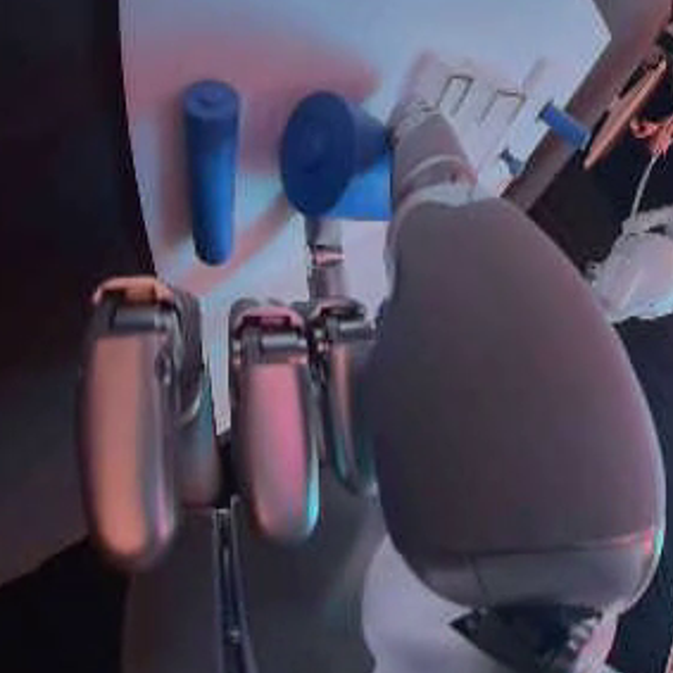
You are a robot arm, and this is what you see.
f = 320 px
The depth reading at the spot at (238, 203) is 114mm.
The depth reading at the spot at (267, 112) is 91mm.
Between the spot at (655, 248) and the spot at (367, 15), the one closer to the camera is the spot at (367, 15).
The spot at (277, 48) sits 75mm from the camera.
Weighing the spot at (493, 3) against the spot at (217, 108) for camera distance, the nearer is the spot at (217, 108).
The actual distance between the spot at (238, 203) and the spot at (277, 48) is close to 50mm.
